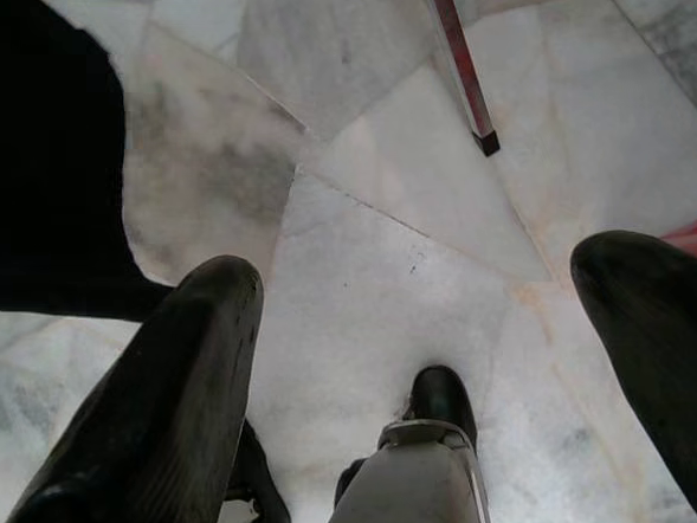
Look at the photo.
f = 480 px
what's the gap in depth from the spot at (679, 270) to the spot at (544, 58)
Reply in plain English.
The spot at (544, 58) sits 53.4 cm further back.
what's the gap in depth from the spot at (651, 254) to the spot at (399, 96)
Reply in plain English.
The spot at (399, 96) sits 56.1 cm further back.
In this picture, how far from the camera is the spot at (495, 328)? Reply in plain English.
It's 59.3 cm away.
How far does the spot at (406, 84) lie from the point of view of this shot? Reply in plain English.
Maybe 64.2 cm.
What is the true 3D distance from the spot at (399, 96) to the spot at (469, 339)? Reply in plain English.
About 33.1 cm, straight-line.
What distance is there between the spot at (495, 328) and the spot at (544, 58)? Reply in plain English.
Around 35.0 cm, point to point.
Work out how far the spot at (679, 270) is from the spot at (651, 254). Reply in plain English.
It's about 0.7 cm.
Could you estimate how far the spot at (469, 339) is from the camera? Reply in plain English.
Around 59.8 cm.
